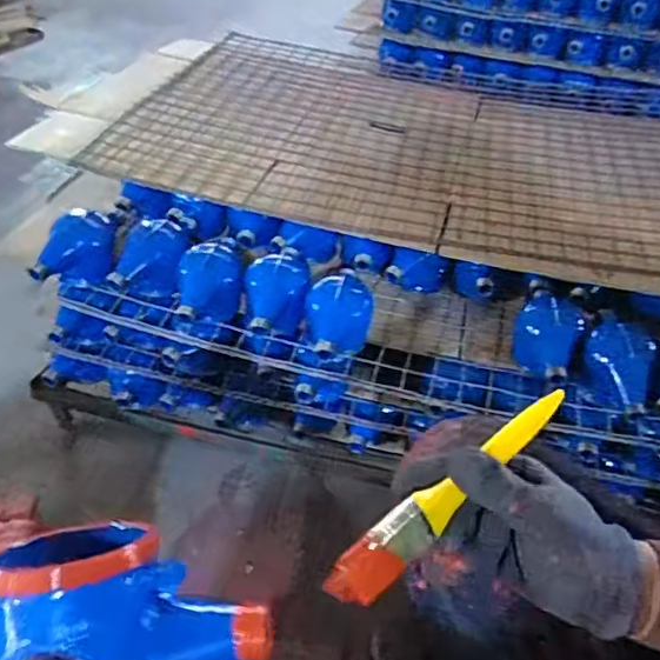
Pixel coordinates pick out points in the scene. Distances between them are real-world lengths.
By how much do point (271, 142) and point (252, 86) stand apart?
0.810ft

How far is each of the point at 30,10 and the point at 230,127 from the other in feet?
4.278

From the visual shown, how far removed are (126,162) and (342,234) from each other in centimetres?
33.7

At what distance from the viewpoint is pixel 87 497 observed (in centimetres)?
102.7

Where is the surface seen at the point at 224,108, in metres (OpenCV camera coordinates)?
(-0.185, -0.386, 1.163)

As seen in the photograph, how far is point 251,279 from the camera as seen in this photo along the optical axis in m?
0.871

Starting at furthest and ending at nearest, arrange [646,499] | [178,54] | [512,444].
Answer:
[178,54], [646,499], [512,444]

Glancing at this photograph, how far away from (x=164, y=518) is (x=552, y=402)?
2.446 feet

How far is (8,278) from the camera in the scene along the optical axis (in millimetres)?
1282

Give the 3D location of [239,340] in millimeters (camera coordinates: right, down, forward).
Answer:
(-121, 14, 894)

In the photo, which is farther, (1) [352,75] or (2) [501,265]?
(1) [352,75]

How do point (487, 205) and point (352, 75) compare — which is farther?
point (352, 75)

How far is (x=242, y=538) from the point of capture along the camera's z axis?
38.78 inches

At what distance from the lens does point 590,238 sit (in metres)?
0.948

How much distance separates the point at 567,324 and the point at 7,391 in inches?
40.76

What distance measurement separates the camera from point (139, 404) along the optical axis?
0.981 metres

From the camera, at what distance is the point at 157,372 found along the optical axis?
0.943 meters

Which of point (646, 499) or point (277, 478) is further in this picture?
point (277, 478)

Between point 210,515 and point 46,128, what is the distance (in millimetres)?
655

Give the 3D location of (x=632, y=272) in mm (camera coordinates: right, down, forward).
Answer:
(405, -77, 891)

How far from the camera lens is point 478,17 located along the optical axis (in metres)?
1.477

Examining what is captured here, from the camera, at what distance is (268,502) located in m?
1.027

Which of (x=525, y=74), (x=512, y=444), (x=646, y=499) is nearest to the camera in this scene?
(x=512, y=444)
